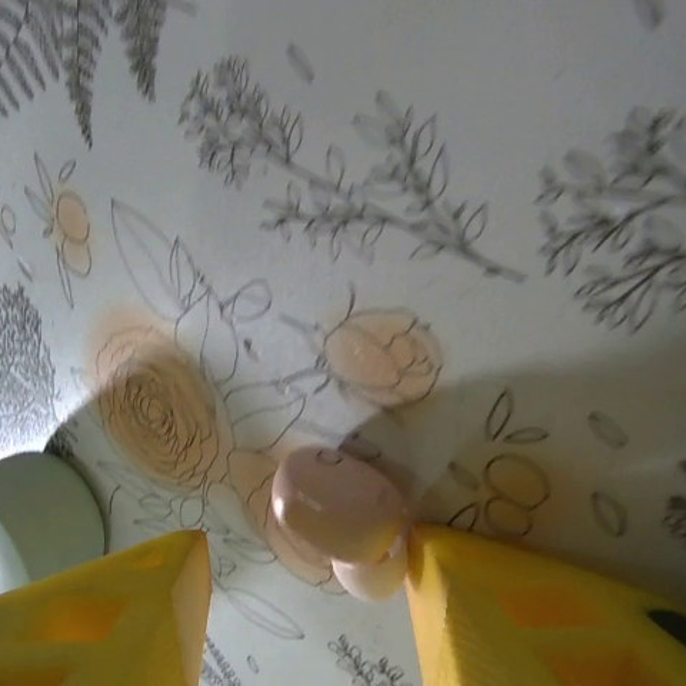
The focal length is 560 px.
The lateral shift required before the jaws line up with the mint oval case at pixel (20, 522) is 0.07 m left.
The approach-axis offset between the TCP and the mint oval case is 0.03 m.
